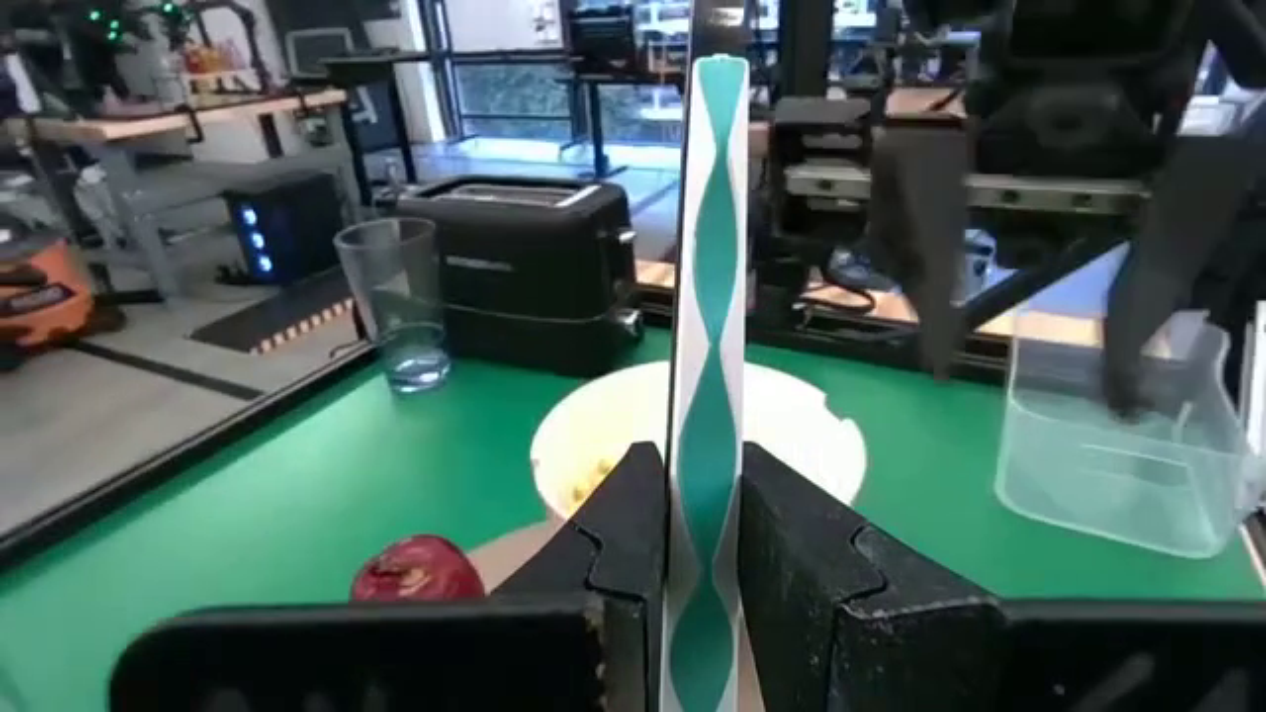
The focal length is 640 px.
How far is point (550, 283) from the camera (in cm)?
58.7
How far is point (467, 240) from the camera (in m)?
0.598
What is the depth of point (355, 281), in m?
0.575
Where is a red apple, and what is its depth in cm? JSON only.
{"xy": [420, 570], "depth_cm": 30.3}
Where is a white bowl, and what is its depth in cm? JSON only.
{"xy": [614, 414], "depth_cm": 42.9}
